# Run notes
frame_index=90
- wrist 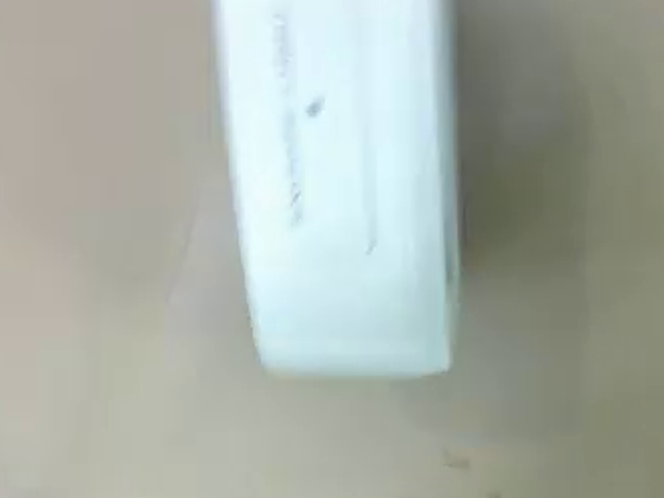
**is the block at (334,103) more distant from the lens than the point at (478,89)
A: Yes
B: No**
B

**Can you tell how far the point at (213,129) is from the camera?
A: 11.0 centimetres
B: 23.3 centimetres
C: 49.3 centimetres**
B

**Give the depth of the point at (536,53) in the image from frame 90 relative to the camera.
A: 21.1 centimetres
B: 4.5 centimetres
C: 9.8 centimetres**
A

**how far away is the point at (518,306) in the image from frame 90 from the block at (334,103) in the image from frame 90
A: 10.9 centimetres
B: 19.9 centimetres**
A

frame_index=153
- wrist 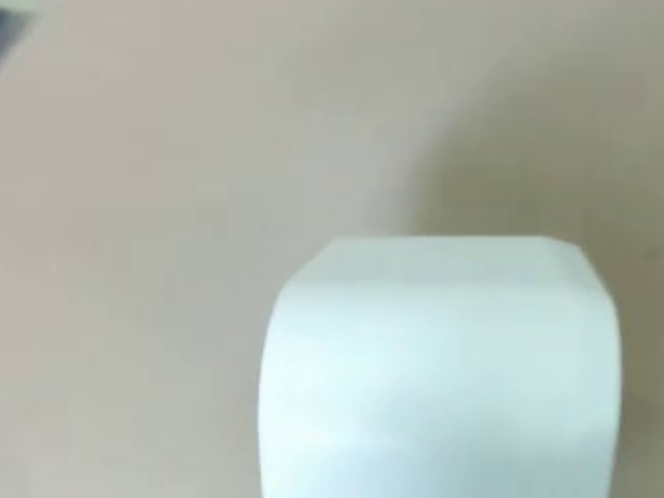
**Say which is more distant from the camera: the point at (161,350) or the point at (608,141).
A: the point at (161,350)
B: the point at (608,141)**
A

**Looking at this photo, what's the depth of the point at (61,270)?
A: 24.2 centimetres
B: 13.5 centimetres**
A

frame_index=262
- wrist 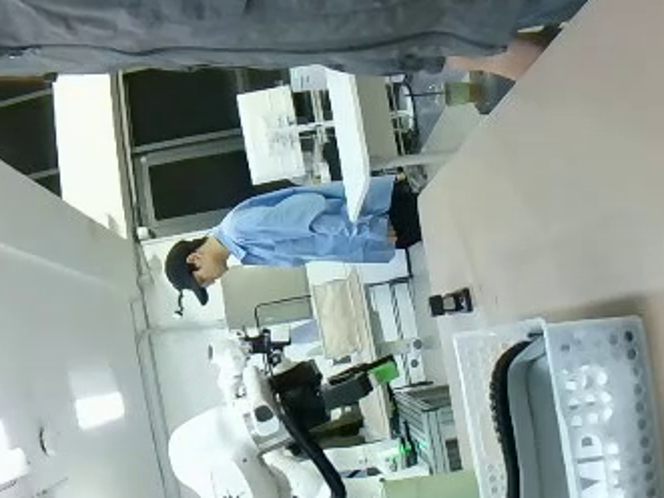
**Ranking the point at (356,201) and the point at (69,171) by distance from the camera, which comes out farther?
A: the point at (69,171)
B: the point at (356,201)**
A

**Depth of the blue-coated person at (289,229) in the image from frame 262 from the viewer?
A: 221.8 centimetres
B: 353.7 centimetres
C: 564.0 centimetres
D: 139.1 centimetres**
A

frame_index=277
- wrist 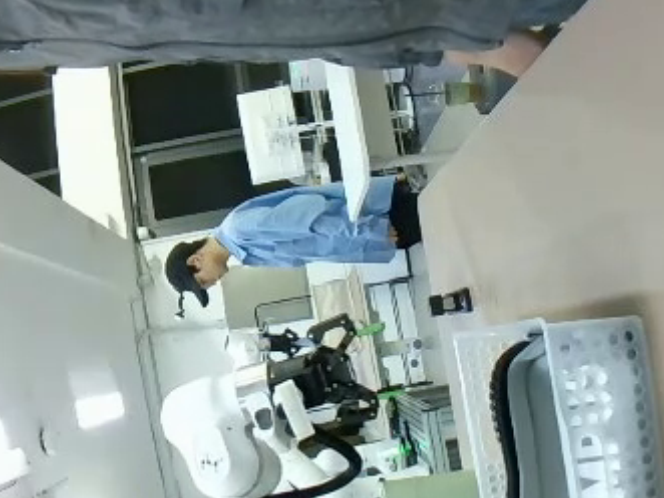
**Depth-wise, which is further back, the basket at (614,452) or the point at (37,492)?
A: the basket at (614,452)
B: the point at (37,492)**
B

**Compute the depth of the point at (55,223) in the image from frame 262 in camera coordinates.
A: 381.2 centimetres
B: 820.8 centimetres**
A

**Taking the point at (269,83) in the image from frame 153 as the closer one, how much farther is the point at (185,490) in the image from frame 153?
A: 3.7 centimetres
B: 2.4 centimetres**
A

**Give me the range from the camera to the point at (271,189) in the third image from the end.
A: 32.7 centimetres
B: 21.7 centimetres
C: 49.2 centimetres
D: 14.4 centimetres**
B

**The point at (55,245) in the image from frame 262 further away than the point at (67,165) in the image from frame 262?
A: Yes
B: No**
B

